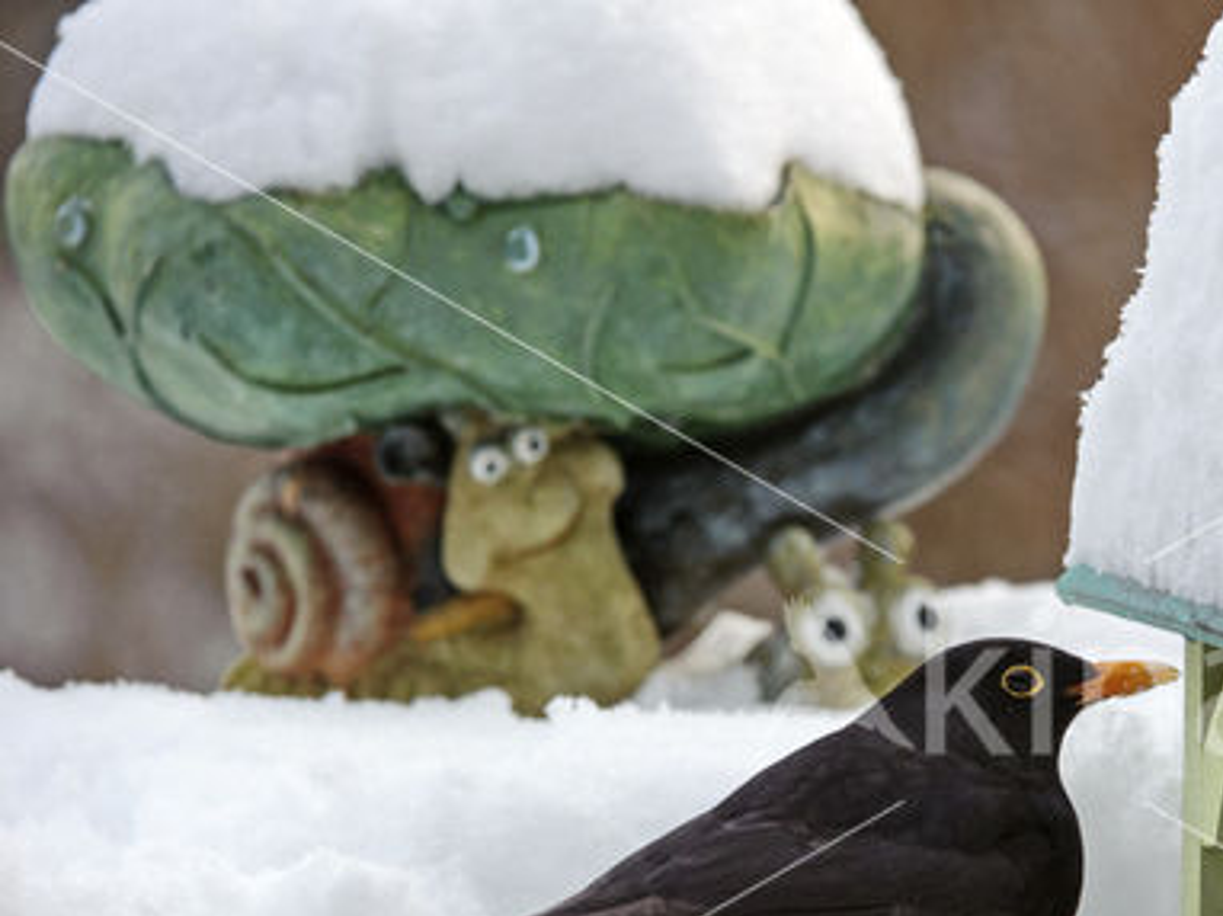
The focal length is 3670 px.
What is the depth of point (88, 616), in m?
1.852
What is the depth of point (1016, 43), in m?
1.936
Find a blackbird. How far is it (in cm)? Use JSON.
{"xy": [824, 895], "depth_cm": 88.8}
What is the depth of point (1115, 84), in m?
1.933
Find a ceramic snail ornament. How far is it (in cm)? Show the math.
Pixel: (846, 619)
Edges: (763, 696), (914, 546)
Size in the image = sqrt((914 - 763)^2 + (696 - 546)^2) = 213 px
True size: about 8.3 cm
Depth = focal length * true size / size in the image = 3670 * 8.3 / 213 = 143.0 cm
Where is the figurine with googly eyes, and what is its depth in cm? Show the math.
Pixel: (488, 562)
Edges: (232, 597), (625, 562)
Size in the image = sqrt((625 - 232)^2 + (597 - 562)^2) = 395 px
True size: about 14.8 cm
Depth = focal length * true size / size in the image = 3670 * 14.8 / 395 = 137.5 cm
